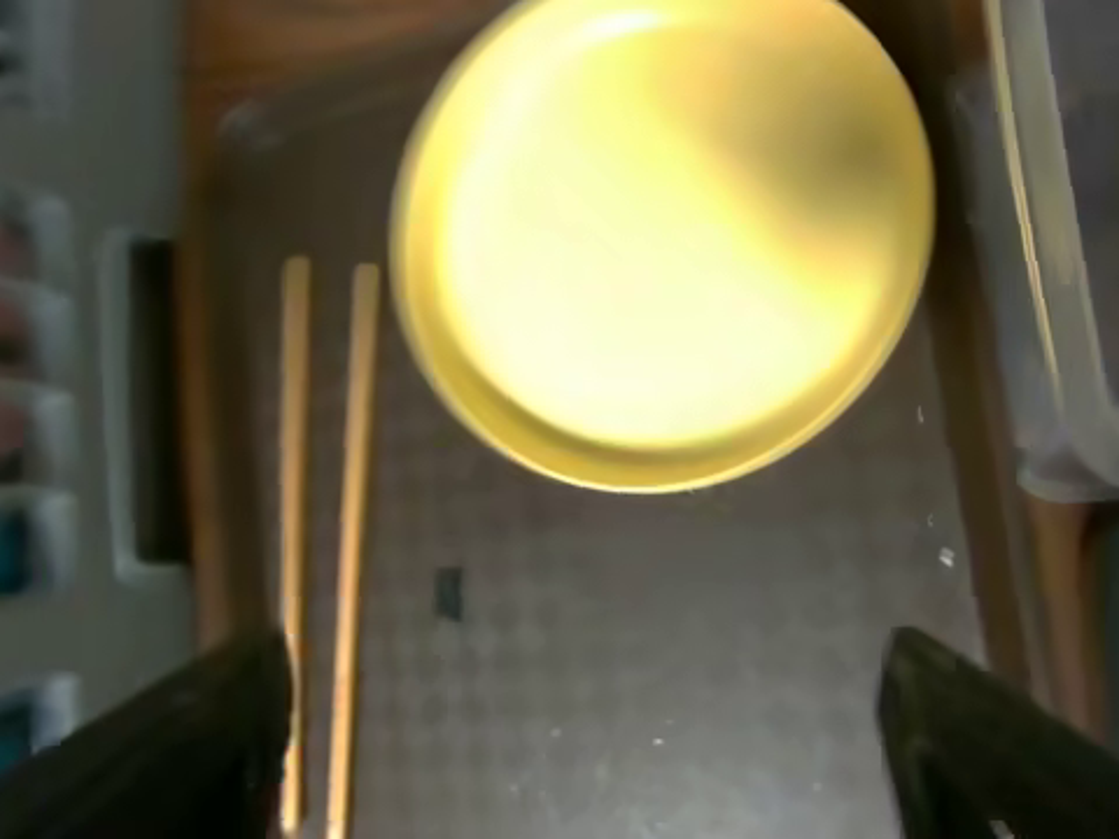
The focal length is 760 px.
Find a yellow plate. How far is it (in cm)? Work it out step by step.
Position in the image: (667, 234)
Edge pixels: (390, 247), (931, 247)
Size in pixels = 931 − 390 = 541 px
Actual size ≈ 18.9 cm
Depth = focal length × actual size / size in pixels = 760 × 18.9 / 541 = 26.6 cm
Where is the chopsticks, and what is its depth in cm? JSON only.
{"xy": [353, 537], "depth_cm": 30.7}
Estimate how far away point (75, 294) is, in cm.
30.5
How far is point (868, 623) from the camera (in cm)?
24.6
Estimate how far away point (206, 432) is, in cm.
33.6
